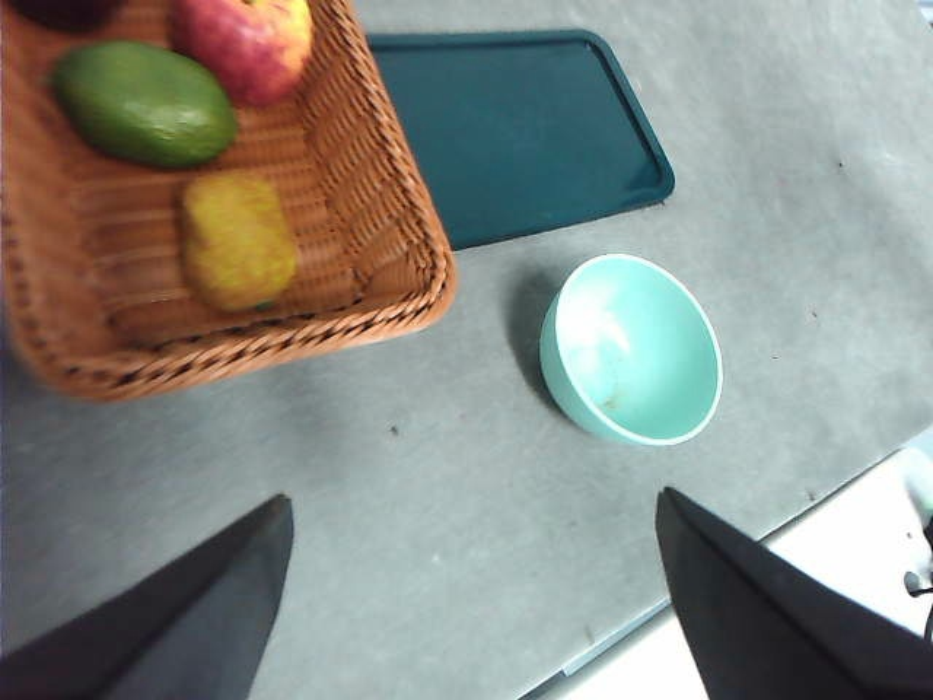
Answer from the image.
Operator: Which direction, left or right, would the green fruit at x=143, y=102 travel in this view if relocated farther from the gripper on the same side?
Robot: Left.
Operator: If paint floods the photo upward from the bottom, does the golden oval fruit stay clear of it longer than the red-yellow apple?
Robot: No.
